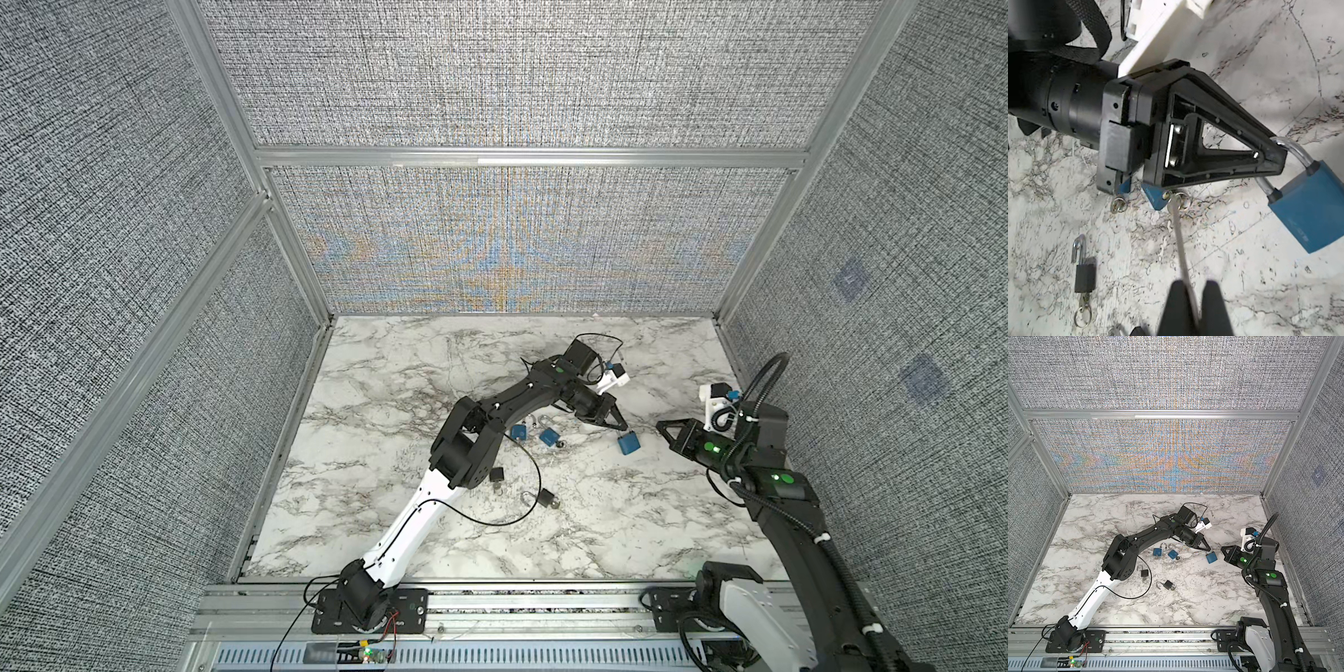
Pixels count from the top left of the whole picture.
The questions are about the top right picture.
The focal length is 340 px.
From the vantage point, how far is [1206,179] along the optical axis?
220 mm

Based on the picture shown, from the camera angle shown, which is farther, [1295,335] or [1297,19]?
[1297,19]

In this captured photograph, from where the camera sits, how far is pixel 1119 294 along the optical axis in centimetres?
39.0

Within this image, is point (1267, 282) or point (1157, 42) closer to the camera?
point (1157, 42)

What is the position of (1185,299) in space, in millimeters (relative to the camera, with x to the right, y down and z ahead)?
(3, 29, 90)

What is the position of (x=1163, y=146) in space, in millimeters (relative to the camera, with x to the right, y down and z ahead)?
(-7, -14, 210)

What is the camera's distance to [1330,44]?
0.812ft

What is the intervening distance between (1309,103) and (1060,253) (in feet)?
1.23

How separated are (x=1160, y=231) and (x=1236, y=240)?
0.09m

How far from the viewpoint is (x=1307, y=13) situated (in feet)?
0.87

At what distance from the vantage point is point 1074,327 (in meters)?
0.44

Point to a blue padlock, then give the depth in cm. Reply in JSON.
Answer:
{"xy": [1318, 209], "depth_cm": 20.2}

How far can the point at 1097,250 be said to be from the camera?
0.43 meters

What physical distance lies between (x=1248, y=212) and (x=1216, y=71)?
0.438 ft

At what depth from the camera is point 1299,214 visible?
8.16 inches

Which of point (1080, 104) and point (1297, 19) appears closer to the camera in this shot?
point (1080, 104)

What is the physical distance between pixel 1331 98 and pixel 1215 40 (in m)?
0.14

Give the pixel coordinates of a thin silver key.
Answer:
(1181, 246)

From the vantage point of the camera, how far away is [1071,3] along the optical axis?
0.19m
